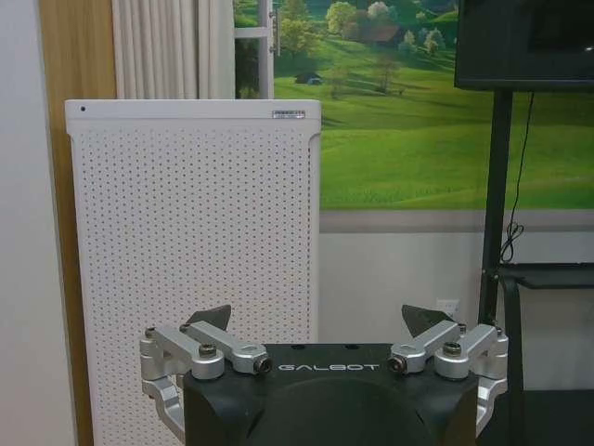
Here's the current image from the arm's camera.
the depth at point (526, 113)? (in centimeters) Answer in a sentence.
Relative to the camera, point (526, 113) sits at a depth of 128.5 cm.

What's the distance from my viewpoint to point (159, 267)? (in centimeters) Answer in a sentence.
Relative to the camera, point (159, 267) sits at a depth of 83.7 cm.

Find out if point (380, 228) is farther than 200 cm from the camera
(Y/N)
N.

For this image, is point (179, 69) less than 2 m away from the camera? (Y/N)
Y.

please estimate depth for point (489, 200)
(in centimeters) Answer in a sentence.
Relative to the camera, point (489, 200) sits at a depth of 120.6 cm.

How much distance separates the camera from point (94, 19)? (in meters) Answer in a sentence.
Relative to the camera, point (94, 19) sits at a depth of 1.010 m.

